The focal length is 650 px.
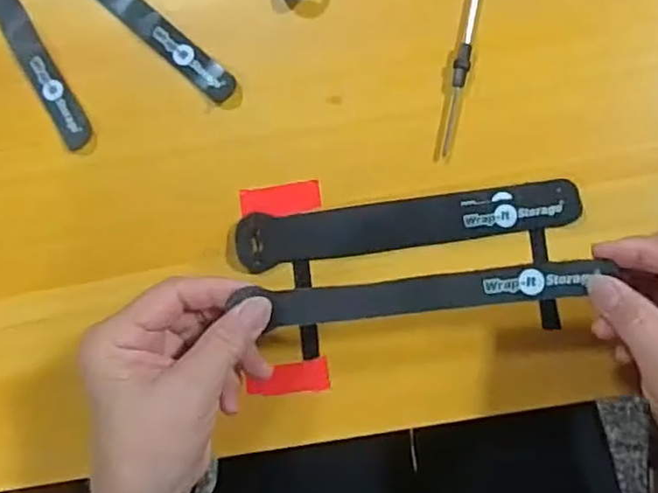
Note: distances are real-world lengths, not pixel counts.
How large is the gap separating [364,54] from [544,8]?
0.11 meters

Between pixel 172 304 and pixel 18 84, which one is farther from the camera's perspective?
pixel 18 84

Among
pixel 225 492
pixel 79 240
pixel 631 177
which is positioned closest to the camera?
pixel 631 177

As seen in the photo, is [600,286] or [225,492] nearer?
[600,286]

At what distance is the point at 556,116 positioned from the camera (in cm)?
37.9

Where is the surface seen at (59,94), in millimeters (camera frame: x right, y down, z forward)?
(-170, -98, 418)

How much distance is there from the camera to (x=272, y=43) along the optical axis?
0.40 metres

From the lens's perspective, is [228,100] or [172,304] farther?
[228,100]

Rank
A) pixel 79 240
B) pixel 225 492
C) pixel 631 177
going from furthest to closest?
pixel 225 492, pixel 79 240, pixel 631 177

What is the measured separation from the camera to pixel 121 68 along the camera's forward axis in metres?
0.41

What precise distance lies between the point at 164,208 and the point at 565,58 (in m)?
0.26

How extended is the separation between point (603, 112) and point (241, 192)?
0.22 meters

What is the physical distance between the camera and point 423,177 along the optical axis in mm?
382

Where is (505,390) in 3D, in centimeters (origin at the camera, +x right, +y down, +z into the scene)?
(10.0, 7.9, 37.0)

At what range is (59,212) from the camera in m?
0.41

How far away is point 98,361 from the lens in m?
0.32

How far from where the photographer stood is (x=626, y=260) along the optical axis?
0.31 metres

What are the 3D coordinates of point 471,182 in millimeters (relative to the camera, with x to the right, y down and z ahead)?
(85, -39, 379)

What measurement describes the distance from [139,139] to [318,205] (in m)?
0.12

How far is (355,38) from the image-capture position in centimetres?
39.3

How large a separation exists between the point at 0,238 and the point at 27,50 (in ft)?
0.40

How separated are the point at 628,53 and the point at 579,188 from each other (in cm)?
9.2

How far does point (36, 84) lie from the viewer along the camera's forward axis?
417mm
